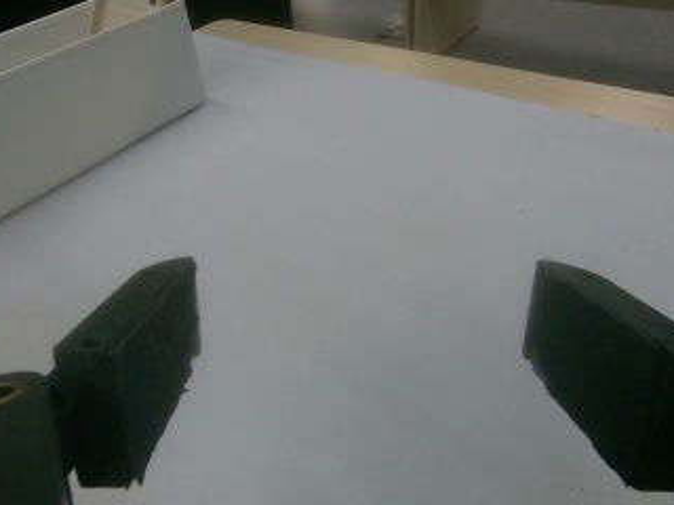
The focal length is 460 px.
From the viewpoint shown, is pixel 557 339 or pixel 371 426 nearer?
pixel 557 339

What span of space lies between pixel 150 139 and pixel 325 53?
253 millimetres

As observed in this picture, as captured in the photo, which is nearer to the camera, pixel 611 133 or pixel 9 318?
pixel 9 318

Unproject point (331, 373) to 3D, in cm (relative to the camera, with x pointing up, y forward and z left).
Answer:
(-6.0, 22.6, 0.3)

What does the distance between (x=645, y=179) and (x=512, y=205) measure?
3.53 inches

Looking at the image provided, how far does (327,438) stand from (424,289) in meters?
0.098

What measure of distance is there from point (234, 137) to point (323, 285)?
18.9 centimetres

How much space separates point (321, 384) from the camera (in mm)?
222

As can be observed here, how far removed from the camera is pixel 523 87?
0.443 metres

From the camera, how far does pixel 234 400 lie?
0.220m

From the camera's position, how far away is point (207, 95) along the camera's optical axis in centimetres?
45.3

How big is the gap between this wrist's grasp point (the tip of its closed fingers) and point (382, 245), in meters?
0.173

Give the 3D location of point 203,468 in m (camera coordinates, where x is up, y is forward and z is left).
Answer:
(-0.095, 0.199, 0.059)

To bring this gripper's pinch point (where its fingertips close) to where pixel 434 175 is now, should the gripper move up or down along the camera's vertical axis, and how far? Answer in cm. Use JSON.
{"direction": "up", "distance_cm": 6.1}

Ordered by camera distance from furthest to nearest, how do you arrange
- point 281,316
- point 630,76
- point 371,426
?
point 630,76 > point 281,316 > point 371,426

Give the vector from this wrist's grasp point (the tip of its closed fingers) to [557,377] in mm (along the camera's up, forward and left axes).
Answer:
(-17, -25, -37)

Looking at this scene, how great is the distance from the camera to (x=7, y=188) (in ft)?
1.092

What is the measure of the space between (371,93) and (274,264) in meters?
0.218

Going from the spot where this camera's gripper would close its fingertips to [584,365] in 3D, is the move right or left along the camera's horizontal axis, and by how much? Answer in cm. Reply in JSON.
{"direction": "right", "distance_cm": 3.8}

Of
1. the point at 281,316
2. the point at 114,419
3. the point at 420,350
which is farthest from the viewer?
the point at 281,316

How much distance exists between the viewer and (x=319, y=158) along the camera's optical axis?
35.6 centimetres

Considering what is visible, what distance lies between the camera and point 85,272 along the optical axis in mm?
291

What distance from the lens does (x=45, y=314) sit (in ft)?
0.884

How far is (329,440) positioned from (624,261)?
18.8 centimetres

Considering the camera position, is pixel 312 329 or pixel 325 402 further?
pixel 312 329

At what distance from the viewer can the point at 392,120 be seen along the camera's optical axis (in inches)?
15.15

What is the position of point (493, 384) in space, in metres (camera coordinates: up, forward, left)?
(-0.061, 0.214, -0.072)
